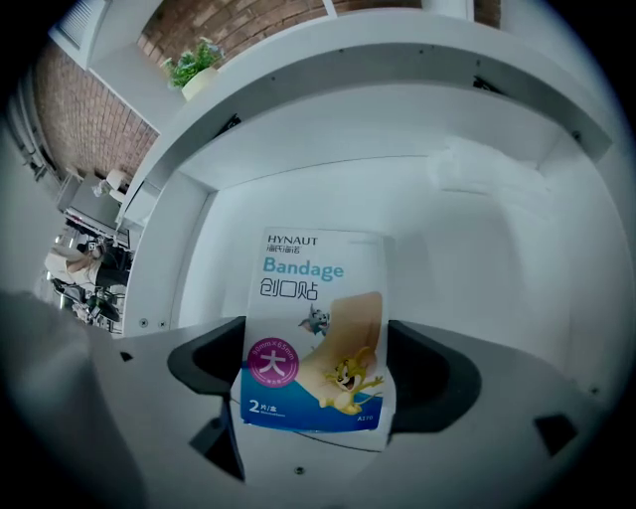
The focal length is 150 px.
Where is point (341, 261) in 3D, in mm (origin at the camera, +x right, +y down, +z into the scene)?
(18, 9, 102)

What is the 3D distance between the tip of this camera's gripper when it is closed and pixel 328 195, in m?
0.12

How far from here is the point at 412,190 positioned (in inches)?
4.93

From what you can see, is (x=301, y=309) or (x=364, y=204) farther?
(x=364, y=204)

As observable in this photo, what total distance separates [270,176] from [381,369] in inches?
9.36

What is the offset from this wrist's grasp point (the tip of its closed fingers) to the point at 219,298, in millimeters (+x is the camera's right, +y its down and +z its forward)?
(-109, 7, 51)

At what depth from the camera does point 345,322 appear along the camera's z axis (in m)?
0.09

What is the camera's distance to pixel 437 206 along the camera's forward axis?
112 millimetres

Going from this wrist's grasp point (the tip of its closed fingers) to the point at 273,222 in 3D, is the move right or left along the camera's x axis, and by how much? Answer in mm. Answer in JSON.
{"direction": "left", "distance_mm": 41}

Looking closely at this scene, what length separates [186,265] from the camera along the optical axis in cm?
20.1

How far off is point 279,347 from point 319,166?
0.18 m

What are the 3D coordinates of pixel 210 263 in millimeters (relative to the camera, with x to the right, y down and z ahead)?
(-146, 21, 182)

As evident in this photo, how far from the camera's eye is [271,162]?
0.16 metres

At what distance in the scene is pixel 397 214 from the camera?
0.12 meters

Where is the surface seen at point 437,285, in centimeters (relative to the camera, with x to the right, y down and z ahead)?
(9.6, 2.9, 9.6)

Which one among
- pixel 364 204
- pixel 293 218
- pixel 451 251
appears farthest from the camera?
pixel 293 218

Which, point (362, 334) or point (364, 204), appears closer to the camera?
point (362, 334)

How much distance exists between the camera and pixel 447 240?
4.02 inches

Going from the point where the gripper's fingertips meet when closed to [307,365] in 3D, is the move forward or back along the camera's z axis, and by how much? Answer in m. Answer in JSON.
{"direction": "back", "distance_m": 0.029}

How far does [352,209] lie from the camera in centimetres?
14.1

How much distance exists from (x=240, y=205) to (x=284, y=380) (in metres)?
0.21

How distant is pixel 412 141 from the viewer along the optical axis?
0.350ft

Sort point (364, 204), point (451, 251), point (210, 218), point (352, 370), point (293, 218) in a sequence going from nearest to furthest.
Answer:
point (352, 370) < point (451, 251) < point (364, 204) < point (293, 218) < point (210, 218)

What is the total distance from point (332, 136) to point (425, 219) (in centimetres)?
11.4

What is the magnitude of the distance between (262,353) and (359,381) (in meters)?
0.06

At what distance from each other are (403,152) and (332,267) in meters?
0.14
